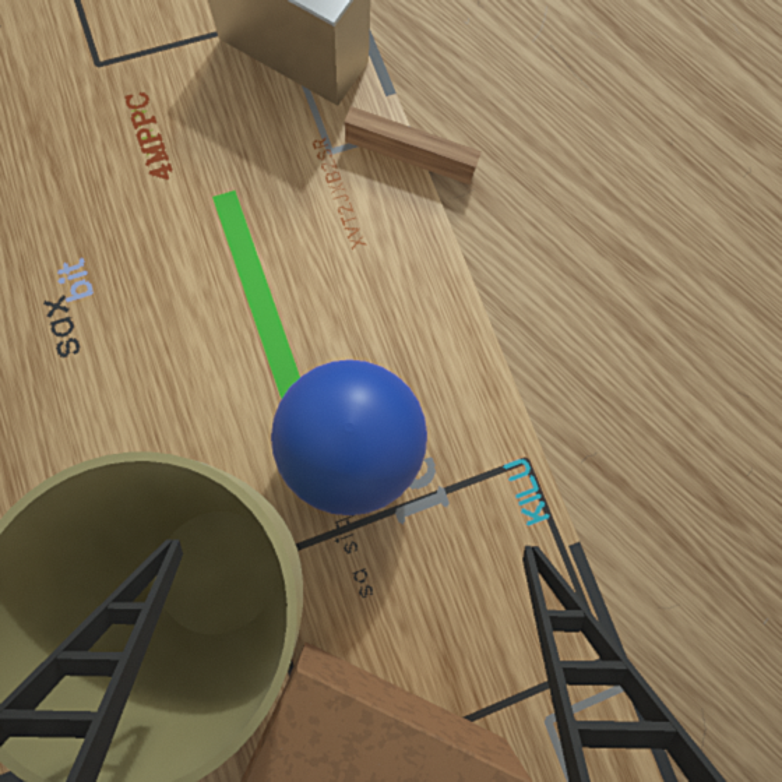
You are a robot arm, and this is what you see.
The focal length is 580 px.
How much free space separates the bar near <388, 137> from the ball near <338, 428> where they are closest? 103 millimeters
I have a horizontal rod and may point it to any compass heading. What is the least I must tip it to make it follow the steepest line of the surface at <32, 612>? 85°
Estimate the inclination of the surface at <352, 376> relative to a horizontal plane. 41°
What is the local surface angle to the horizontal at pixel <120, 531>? 78°
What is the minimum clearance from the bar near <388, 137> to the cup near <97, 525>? 161 millimeters
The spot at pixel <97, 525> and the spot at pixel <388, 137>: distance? 192 millimeters
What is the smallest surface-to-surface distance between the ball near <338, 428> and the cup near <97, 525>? 10 millimeters
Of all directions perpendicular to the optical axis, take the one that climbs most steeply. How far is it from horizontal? 11°
